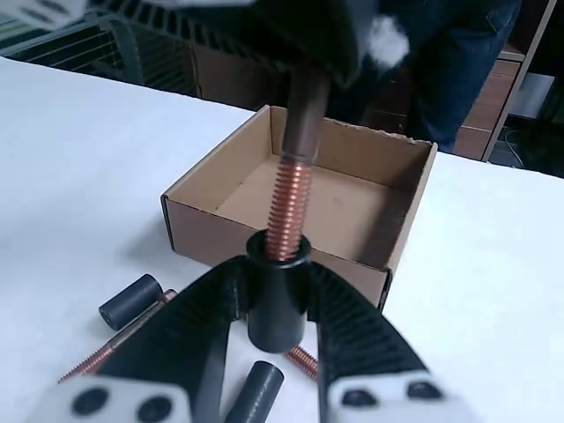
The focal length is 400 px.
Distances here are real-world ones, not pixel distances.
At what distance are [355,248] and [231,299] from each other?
0.669 ft

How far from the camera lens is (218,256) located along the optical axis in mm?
281

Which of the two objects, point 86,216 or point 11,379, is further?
point 86,216

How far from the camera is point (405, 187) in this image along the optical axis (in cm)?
35.9

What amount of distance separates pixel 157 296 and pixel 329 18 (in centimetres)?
21.5

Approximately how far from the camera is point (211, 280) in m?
0.122

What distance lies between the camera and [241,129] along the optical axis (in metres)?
0.355

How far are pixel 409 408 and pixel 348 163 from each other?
0.311 metres

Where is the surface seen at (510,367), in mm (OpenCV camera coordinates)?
(130, 92, 235)

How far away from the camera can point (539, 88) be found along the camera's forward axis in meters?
1.681

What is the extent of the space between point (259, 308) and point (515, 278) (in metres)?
0.235

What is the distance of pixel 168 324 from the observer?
0.328 feet

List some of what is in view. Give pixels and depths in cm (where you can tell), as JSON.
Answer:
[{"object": "cardboard box", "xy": [211, 238], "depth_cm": 27.2}, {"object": "white table", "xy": [79, 150], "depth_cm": 39.6}, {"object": "black sleeve", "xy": [277, 310], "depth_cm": 12.8}, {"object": "copper bolt", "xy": [291, 207], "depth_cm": 11.7}, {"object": "loose bolt", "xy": [101, 357]}]

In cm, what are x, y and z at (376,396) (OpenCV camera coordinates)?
(1.7, 3.6, 7.7)

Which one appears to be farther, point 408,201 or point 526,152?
point 526,152

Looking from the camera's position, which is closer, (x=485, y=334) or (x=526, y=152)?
(x=485, y=334)

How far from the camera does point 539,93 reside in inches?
66.73

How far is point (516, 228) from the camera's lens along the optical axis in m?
0.328
